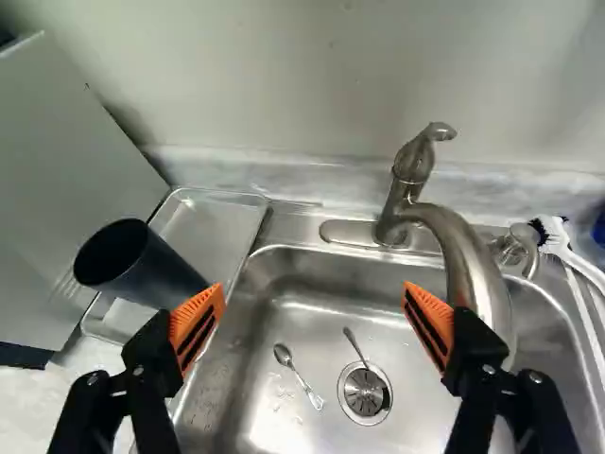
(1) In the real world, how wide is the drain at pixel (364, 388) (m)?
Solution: 0.114 m.
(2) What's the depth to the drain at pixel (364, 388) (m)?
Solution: 0.487 m.
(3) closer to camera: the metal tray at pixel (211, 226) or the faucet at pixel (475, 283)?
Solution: The faucet.
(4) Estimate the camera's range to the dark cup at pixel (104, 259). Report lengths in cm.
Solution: 28.0 cm.
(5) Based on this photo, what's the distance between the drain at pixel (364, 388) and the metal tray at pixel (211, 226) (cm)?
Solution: 47.7 cm.
